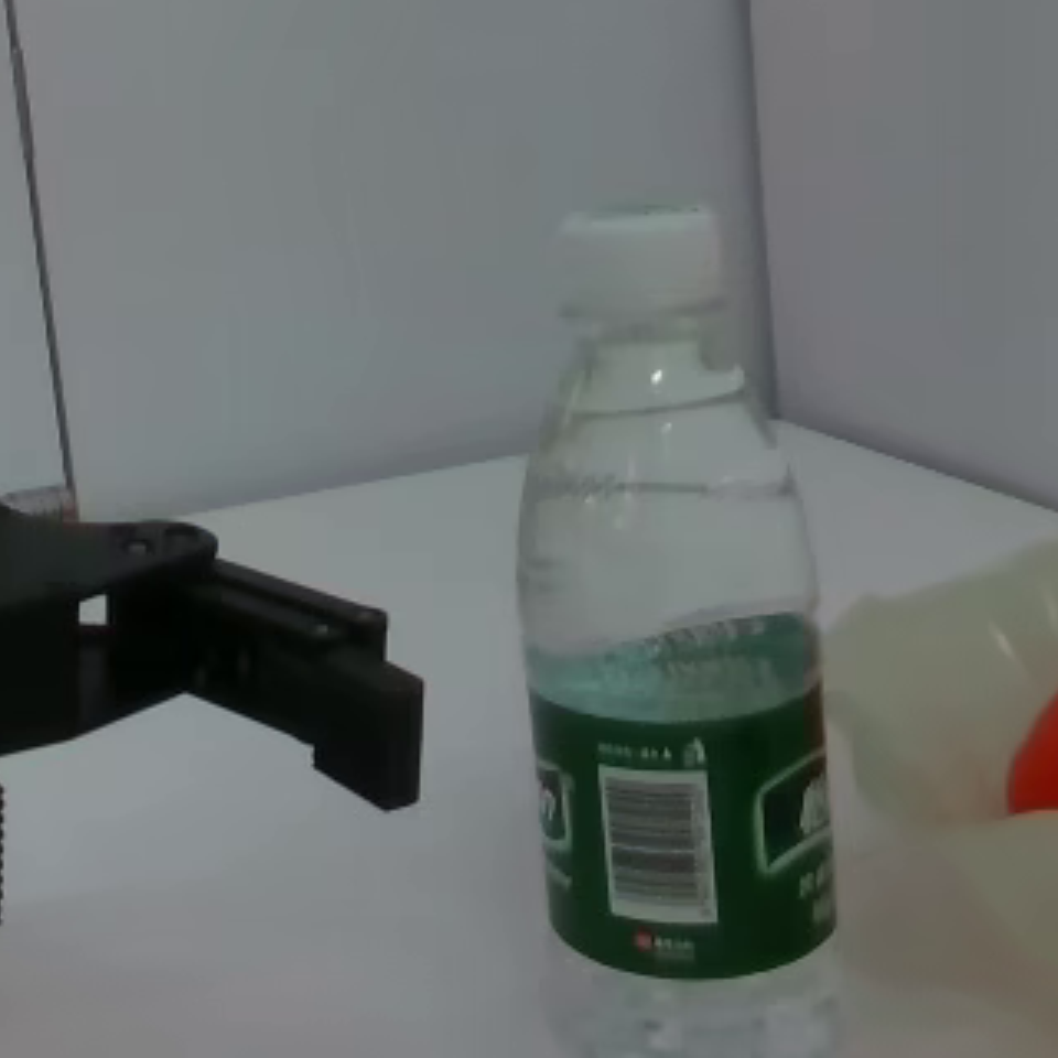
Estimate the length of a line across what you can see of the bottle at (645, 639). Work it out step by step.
Real span ~ 5.8 cm
Opposite edges: (524, 649), (817, 626)
Span in pixels = sqrt((817 - 524)**2 + (649 - 626)**2) = 294 px
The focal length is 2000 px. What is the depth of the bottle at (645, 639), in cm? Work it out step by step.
Distance = focal length * real span / span in pixels = 2000 * 5.8 / 294 = 39.5 cm
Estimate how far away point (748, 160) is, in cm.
95.4
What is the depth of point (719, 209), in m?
0.954
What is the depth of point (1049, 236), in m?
0.752
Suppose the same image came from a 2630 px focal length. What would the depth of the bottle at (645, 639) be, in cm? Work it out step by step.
Distance = focal length * real span / span in pixels = 2630 * 5.8 / 294 = 51.9 cm
